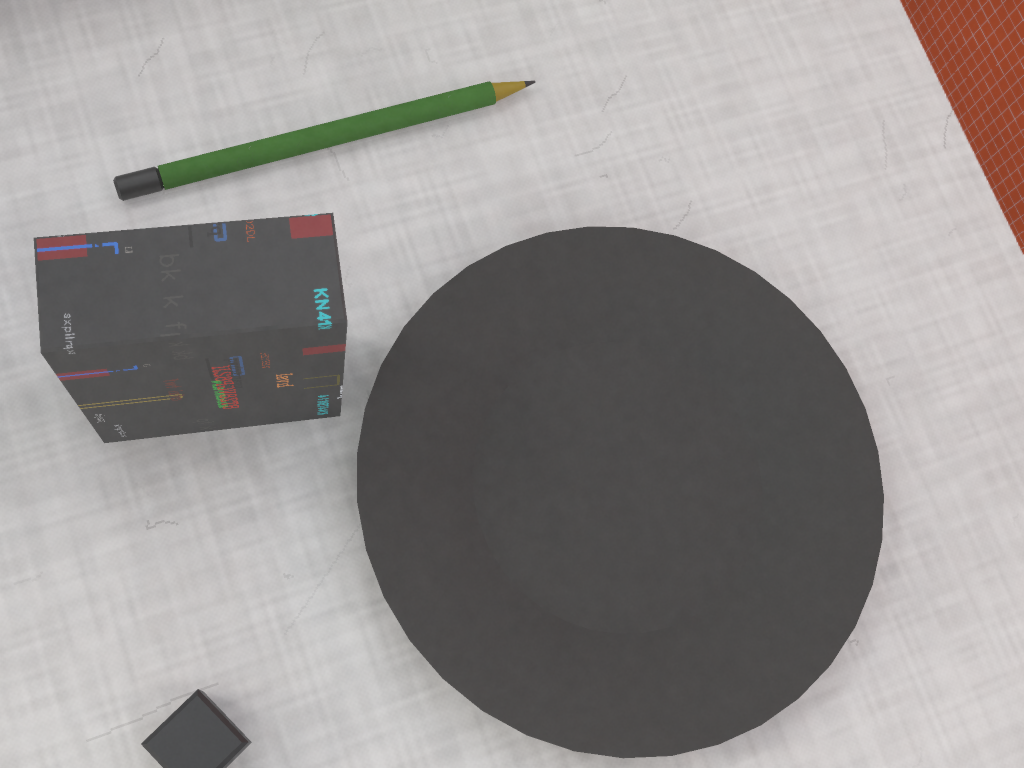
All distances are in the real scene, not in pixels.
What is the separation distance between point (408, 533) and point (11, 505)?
0.120 m

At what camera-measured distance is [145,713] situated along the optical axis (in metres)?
0.356

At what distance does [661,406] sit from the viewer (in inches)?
15.86

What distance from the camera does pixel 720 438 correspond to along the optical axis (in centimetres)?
40.3

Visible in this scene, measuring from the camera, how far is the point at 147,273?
0.973ft

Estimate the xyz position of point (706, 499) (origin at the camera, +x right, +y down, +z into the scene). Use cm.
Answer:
(6.3, 3.8, 39.6)

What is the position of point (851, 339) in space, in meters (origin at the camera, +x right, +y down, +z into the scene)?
(0.119, -0.016, 0.425)

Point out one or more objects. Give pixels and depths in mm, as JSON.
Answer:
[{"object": "pen", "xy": [312, 138], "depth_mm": 407}, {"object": "cube", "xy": [196, 736], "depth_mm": 337}]

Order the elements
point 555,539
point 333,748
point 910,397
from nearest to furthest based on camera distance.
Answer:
point 333,748 < point 555,539 < point 910,397

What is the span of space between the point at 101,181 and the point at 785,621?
262mm

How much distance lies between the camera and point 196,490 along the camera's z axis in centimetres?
37.6

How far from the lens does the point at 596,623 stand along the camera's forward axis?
379 millimetres

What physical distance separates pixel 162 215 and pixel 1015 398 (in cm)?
30.0

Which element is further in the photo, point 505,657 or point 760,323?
point 760,323

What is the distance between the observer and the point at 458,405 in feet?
1.271

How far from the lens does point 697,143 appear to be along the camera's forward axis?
0.438 metres

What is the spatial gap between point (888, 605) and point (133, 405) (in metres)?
0.247

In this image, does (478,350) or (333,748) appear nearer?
(333,748)
